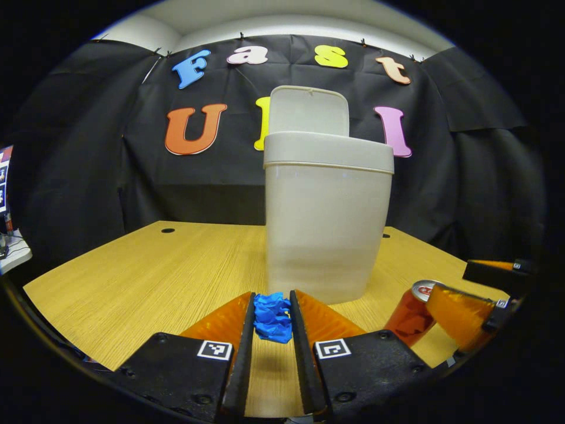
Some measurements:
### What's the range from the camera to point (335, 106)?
37 cm.

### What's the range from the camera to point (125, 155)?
63 cm.

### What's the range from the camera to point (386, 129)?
68 cm.

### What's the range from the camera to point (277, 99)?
35 cm.

